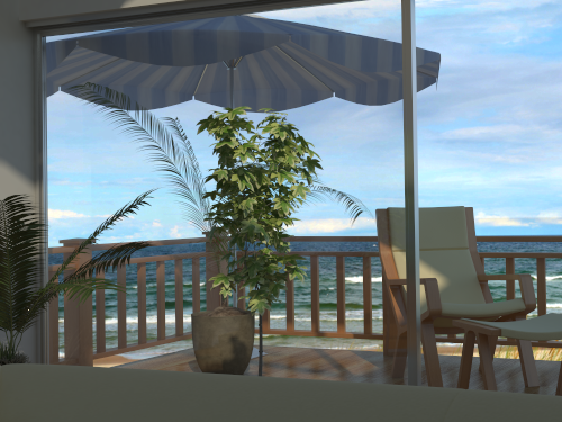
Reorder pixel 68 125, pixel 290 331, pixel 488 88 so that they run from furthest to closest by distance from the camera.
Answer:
pixel 488 88 > pixel 68 125 > pixel 290 331

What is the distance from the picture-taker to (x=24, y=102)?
5.41m

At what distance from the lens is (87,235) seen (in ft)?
17.5

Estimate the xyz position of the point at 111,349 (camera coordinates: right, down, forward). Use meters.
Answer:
(-0.86, 0.71, 5.25)

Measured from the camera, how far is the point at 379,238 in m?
4.48

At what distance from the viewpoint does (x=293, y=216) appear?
4.70m

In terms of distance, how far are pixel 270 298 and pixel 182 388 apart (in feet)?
6.32

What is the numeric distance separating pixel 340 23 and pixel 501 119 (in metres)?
6.29

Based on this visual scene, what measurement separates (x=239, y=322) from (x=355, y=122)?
3.71 feet

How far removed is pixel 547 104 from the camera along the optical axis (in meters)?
10.4

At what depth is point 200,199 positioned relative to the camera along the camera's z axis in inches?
195

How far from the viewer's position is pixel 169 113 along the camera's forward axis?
16.6 feet

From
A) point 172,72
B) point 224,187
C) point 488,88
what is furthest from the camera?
point 488,88

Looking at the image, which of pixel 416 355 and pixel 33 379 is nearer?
pixel 33 379

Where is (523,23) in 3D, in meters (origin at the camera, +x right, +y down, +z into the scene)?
(2.58, -2.00, 10.42)

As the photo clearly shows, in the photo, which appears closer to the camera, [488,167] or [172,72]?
[172,72]

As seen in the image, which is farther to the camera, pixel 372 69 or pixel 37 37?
pixel 37 37

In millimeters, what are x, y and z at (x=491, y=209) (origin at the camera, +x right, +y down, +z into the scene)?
(2253, -10, 10519)

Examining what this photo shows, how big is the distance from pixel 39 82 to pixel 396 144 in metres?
2.11

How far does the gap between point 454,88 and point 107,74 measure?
6.04 meters

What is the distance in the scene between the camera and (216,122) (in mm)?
3870

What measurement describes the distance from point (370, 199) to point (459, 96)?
637 cm

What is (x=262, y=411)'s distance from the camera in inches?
75.9
